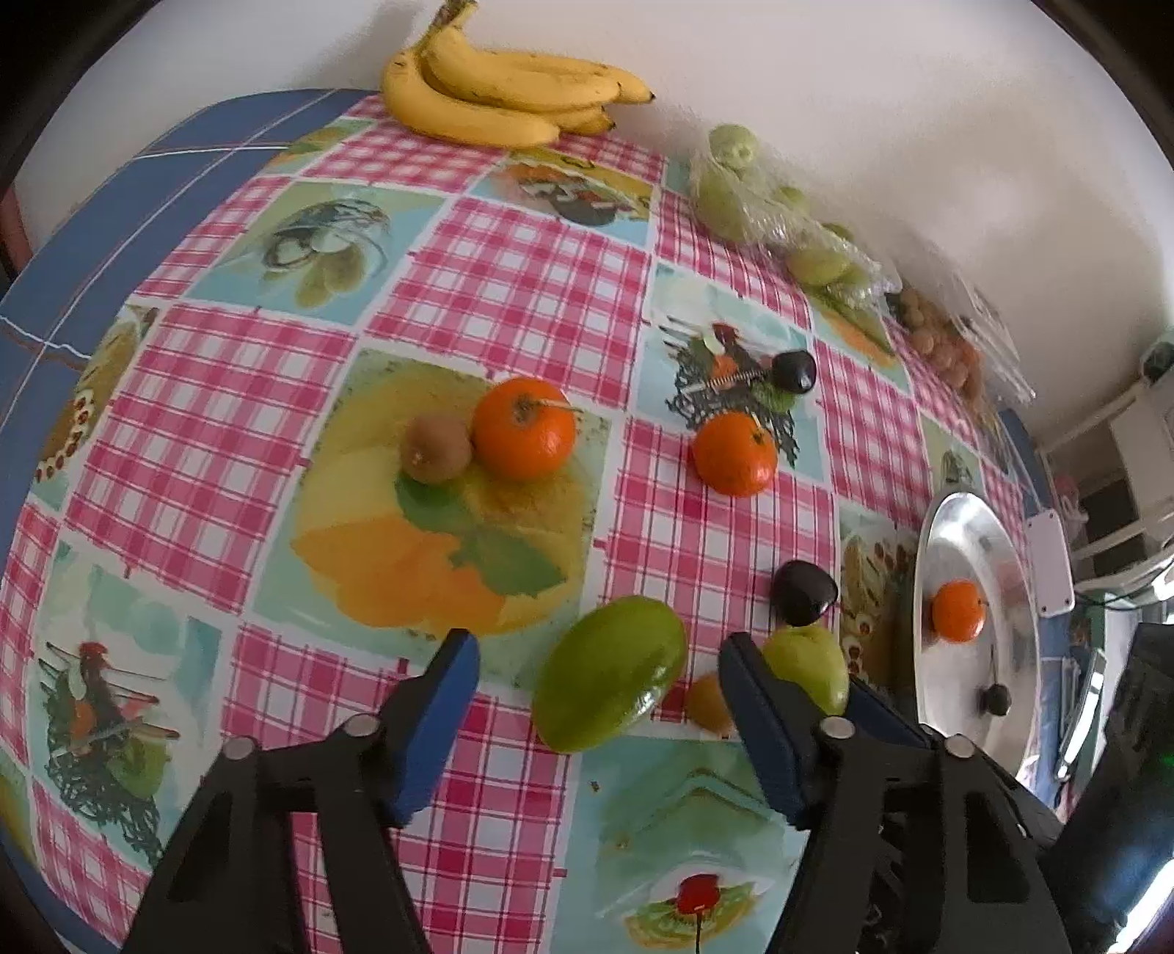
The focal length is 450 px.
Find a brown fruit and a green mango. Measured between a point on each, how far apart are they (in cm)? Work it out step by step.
Brown fruit: at (434, 448), depth ≈ 14.1 cm
Green mango: at (621, 657), depth ≈ 12.5 cm
Gap across the image ≈ 8.7 cm
Depth gap = 14.1 - 12.5 = 1.6 cm
Total distance = sqrt(gap across the image^2 + depth gap^2) = sqrt(8.7^2 + 1.6^2) = 8.8 cm
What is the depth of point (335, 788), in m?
0.054
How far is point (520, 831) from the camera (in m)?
0.125
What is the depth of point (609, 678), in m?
0.123
